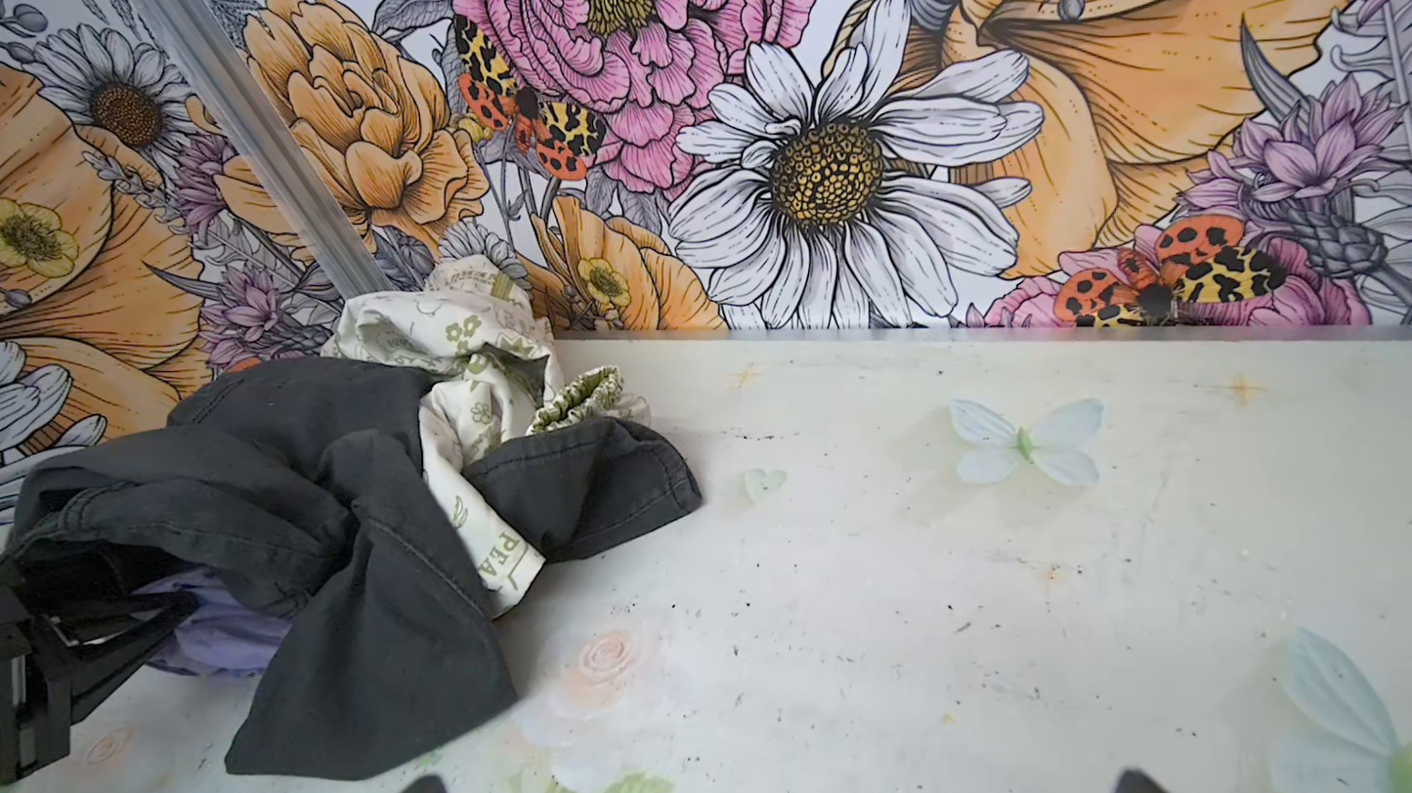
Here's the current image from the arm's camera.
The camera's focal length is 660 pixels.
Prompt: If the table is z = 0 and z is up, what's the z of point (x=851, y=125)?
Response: roughly 16.1 cm

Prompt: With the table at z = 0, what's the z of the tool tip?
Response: roughly 23.7 cm

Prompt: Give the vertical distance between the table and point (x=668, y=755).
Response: roughly 0.0 cm

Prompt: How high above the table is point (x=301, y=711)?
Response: roughly 4.6 cm

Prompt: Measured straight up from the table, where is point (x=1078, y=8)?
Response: roughly 21.0 cm

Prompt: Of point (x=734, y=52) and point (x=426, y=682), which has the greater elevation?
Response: point (x=734, y=52)

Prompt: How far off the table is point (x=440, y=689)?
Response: roughly 3.2 cm

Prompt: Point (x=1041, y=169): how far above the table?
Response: roughly 11.3 cm

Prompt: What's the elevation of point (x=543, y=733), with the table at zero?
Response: roughly 0.0 cm

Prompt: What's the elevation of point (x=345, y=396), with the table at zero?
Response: roughly 12.3 cm

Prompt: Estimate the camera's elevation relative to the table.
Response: roughly 33.4 cm

